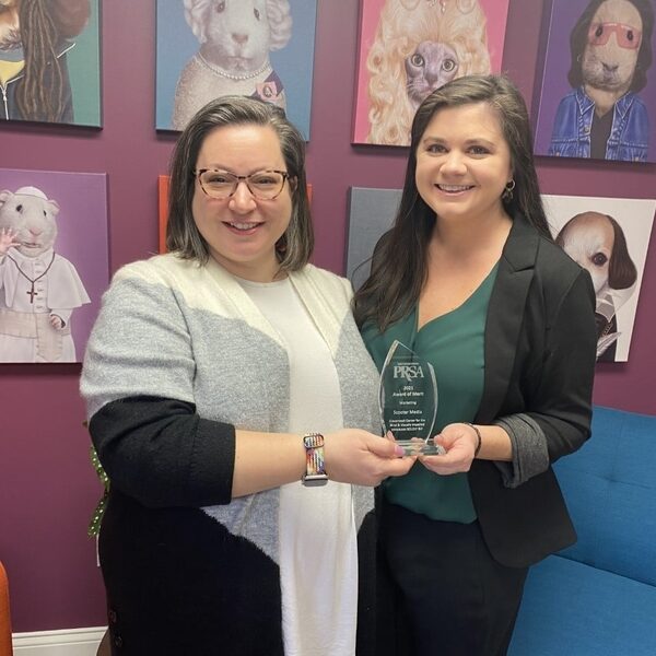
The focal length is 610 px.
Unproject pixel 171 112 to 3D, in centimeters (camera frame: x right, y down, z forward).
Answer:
(-43, -59, 167)

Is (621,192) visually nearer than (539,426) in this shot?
No

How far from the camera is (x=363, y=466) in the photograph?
1024 mm

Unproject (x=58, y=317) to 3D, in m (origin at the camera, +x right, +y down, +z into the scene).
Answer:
(-0.77, -0.03, 1.75)

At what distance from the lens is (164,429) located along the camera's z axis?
962 mm

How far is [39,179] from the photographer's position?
166 cm

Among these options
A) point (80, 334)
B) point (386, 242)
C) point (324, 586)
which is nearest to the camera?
point (324, 586)

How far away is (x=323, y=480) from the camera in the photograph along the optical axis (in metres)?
1.02

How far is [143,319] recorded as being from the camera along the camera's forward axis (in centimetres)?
102

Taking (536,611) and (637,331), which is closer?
(536,611)

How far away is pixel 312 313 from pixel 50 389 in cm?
100

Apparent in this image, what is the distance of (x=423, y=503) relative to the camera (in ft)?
4.18

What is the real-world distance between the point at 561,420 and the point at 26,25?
1.60 m

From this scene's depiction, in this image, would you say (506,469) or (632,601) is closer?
(506,469)

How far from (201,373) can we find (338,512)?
387 millimetres

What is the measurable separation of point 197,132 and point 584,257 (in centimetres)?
140

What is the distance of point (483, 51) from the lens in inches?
70.1

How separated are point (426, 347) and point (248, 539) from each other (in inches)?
19.8

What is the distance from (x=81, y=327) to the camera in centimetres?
177

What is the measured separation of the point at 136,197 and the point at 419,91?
871 mm

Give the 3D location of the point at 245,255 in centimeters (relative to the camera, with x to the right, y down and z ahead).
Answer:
(-15, -14, 114)

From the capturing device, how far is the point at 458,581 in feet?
4.15

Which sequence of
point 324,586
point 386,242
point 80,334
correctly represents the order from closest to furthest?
1. point 324,586
2. point 386,242
3. point 80,334
